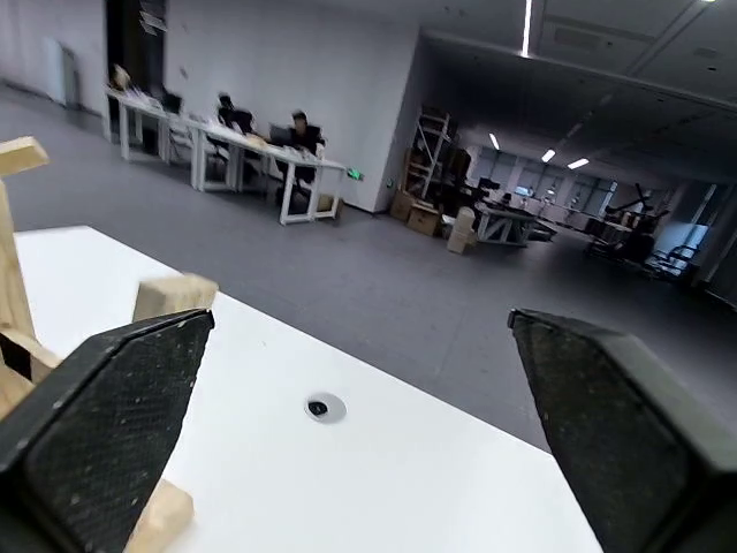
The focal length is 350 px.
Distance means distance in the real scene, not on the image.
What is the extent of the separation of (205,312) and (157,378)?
2.8 centimetres

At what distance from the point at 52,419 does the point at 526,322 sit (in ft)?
0.338

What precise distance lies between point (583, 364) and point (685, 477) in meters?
0.026

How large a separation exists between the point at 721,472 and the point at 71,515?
108mm

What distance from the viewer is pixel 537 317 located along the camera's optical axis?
0.092 metres

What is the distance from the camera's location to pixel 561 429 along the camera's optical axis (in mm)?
82

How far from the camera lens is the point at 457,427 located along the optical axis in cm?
47.9

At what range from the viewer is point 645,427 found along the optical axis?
0.068 m

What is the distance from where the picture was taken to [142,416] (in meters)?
0.073

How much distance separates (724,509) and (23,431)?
0.380ft

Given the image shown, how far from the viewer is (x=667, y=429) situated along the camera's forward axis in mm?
65

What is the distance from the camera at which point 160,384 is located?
7.7 centimetres

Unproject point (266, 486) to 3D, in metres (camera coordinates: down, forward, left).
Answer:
(0.179, 0.334, 0.093)

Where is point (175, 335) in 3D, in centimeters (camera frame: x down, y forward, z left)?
(0.9, 8.2, 4.4)

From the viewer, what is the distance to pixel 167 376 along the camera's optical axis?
80 mm

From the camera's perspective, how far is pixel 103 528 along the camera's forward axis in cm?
6.3

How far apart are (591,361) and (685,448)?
0.021 metres

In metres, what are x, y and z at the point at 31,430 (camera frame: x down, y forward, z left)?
(0.019, 0.050, 0.048)
